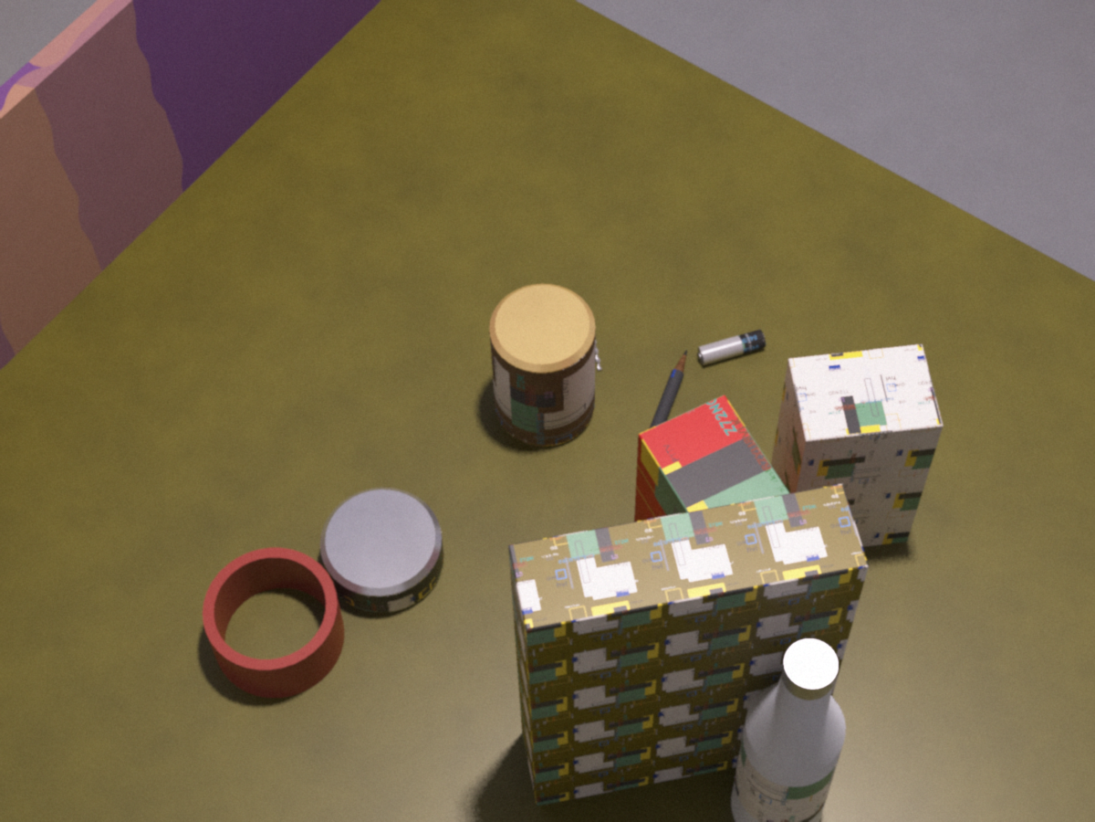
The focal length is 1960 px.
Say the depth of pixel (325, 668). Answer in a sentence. In camera coordinates, pixel (325, 668) has a depth of 1.34 m.
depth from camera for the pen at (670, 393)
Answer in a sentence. The camera depth at the pen at (670, 393) is 1.45 m.
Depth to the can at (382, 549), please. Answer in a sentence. Looking through the camera, the can at (382, 549) is about 1.36 m away.
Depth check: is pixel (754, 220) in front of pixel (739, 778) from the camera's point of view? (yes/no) no
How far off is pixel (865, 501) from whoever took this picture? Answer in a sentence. Pixel (865, 501) has a depth from the camera of 1.33 m.
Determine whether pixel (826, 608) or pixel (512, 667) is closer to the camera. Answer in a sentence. In the comparison between pixel (826, 608) and pixel (512, 667), the closer to the camera is pixel (826, 608).
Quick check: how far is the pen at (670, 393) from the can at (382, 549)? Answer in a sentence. The distance of the pen at (670, 393) from the can at (382, 549) is about 0.25 m.
